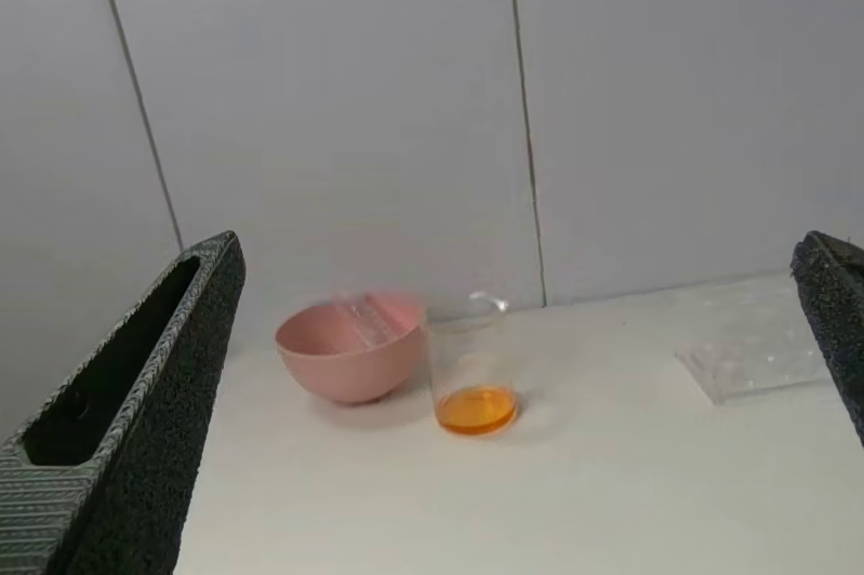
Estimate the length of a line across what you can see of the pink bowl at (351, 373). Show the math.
Physical size ≈ 12.9 cm
Edge pixels: (286, 365), (424, 336)
Apparent size = √((424 - 286)² + (365 - 336)²) = 141 px
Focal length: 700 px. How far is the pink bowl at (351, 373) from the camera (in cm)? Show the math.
Distance from the camera = focal length × physical size / apparent size = 700 × 12.9 / 141 = 64.0 cm
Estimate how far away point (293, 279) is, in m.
0.81
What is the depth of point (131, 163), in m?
0.74
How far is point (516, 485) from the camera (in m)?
0.54
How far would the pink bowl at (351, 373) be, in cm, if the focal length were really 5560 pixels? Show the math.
Distance from the camera = focal length × physical size / apparent size = 5560 × 12.9 / 141 = 508.7 cm
